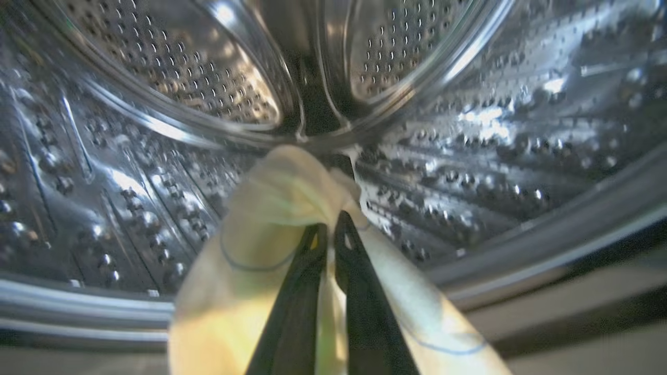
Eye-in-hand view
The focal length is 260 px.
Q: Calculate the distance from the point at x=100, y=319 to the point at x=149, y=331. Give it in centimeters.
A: around 2.5 centimeters
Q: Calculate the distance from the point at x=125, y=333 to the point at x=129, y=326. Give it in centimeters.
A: around 0.3 centimeters
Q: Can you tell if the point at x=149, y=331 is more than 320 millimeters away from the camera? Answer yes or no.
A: no
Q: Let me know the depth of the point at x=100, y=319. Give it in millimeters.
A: around 123 millimeters
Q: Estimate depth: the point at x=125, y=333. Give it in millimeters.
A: around 125 millimeters
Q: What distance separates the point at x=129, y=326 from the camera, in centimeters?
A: around 12.7 centimeters
